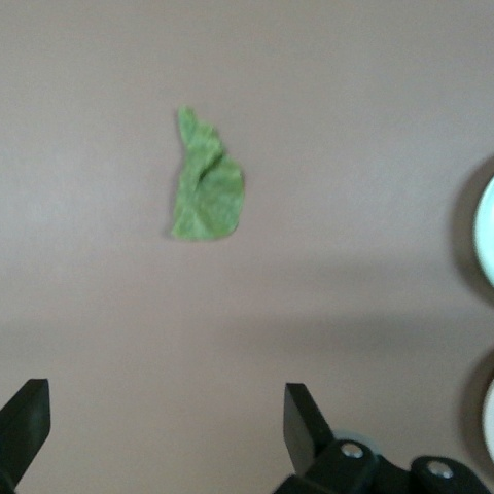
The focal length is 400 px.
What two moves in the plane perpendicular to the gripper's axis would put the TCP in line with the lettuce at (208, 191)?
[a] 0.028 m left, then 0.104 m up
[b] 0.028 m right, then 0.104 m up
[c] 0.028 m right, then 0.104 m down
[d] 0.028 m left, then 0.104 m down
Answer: b
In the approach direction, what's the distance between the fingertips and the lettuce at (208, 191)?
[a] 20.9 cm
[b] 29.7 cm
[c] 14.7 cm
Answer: b
